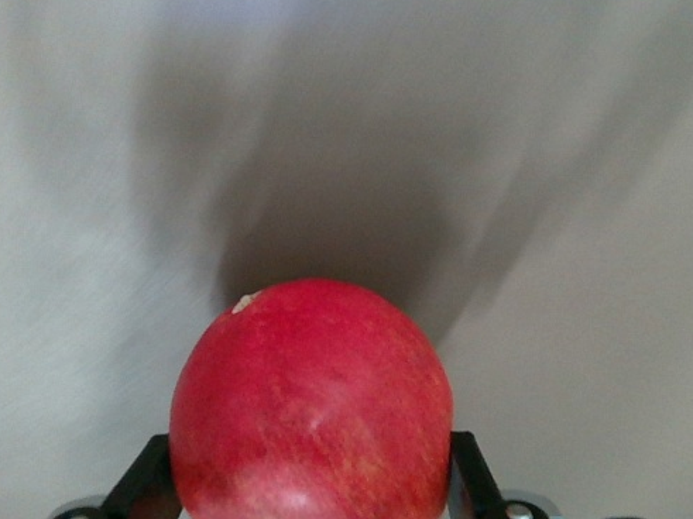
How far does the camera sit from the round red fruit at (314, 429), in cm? 10.9
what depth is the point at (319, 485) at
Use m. 0.107
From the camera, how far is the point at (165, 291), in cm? 16.9
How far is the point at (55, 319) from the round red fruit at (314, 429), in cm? 10.5
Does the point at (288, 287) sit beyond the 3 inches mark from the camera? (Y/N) Y
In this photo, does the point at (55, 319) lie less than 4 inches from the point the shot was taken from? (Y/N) N
